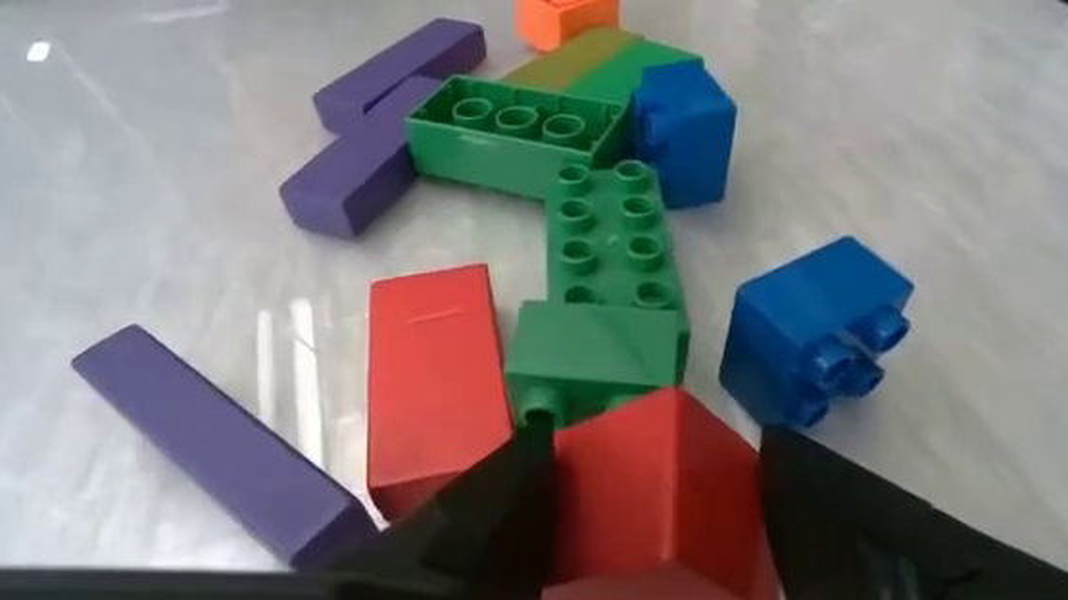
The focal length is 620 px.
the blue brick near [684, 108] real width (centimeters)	3
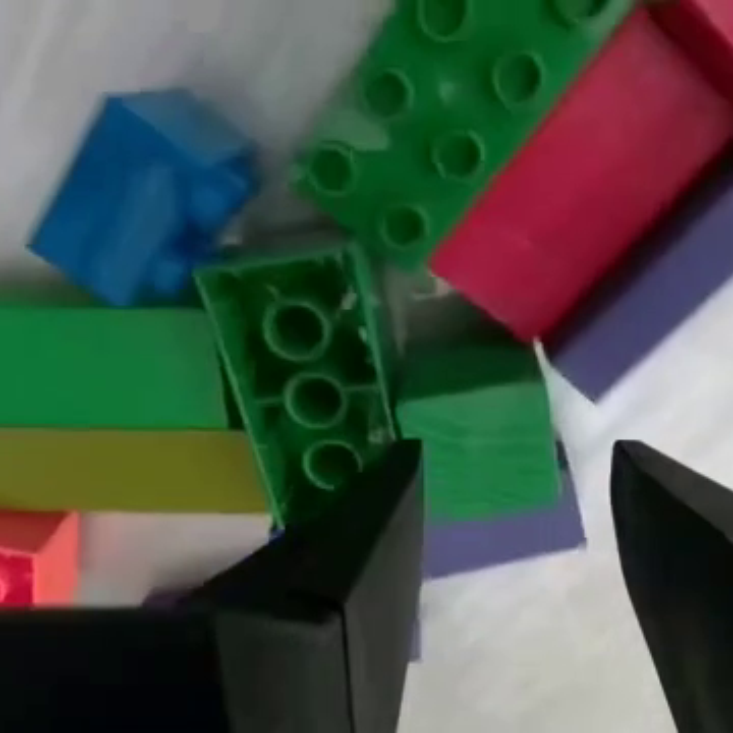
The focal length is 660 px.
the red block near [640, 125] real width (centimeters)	3
